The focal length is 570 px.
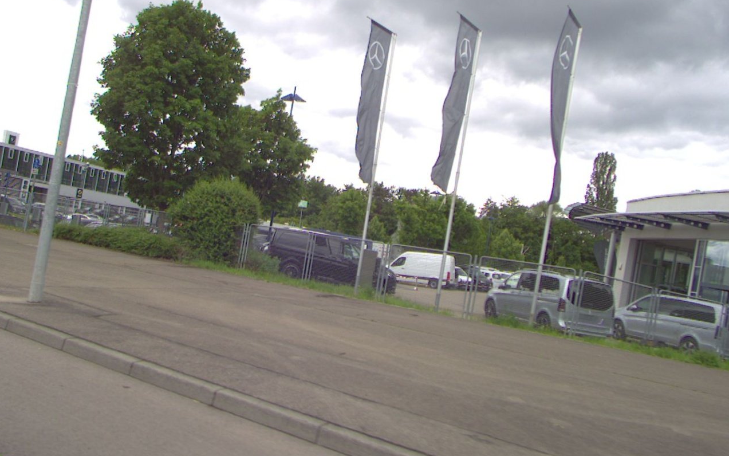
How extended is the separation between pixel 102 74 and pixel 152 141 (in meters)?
3.14

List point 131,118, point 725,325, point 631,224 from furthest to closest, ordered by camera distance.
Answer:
point 631,224 > point 131,118 > point 725,325

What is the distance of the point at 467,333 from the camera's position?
1155cm

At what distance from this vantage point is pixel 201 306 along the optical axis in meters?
9.01

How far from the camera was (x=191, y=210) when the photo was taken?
19.1 m

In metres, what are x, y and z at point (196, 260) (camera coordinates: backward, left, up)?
(-18.13, 5.55, -1.04)

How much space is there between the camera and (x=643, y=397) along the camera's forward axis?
758 cm

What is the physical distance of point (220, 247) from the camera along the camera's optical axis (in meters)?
18.7

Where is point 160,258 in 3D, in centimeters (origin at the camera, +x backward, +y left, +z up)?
(-1848, 693, -100)

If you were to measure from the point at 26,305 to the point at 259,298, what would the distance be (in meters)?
5.54

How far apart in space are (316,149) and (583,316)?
54.5 ft

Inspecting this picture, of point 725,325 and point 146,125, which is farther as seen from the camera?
point 146,125

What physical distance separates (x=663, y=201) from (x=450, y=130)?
1694 centimetres

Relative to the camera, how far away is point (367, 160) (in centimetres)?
1693

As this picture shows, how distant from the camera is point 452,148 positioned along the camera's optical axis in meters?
15.6

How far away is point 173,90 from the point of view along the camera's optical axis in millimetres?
20797

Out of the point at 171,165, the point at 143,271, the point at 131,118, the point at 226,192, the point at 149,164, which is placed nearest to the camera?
the point at 143,271

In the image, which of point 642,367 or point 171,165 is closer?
point 642,367

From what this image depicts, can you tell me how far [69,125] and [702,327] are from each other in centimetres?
1877

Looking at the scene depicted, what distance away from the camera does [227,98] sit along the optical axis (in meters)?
21.8

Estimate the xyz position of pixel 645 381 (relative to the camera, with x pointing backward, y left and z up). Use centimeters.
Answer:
(-914, -423, -225)

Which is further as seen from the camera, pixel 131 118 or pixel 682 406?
pixel 131 118

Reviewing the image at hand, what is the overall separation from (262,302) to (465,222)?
51.3 metres
